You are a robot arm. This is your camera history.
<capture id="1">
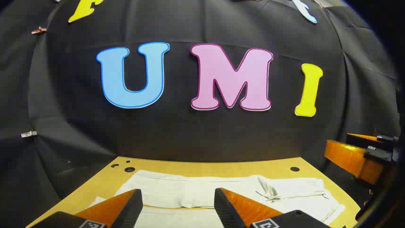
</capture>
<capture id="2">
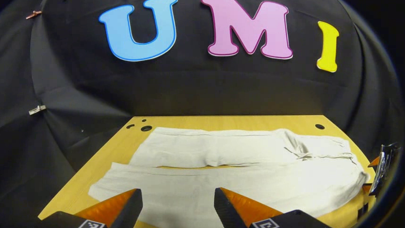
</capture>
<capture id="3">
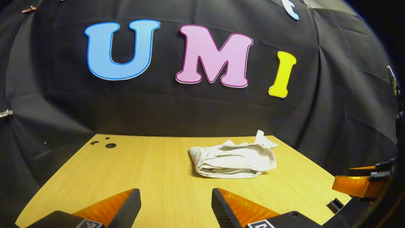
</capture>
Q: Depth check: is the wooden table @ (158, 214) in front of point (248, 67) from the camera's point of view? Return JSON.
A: {"result": true}
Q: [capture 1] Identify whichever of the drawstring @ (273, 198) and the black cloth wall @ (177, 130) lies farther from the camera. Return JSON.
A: {"result": "black cloth wall"}
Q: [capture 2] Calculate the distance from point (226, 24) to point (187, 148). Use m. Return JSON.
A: {"result_m": 0.525}
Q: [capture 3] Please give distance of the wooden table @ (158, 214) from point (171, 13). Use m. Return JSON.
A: {"result_m": 0.809}
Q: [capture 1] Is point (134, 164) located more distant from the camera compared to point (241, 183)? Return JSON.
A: {"result": true}
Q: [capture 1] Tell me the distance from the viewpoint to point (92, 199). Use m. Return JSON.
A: {"result_m": 0.348}
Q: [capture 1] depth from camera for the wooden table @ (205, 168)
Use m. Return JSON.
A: {"result_m": 0.696}
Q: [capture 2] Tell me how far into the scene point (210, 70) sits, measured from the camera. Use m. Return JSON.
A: {"result_m": 0.577}
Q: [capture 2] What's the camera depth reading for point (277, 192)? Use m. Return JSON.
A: {"result_m": 0.300}
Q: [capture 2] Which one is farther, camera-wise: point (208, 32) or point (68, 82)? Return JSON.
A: {"result": "point (68, 82)"}
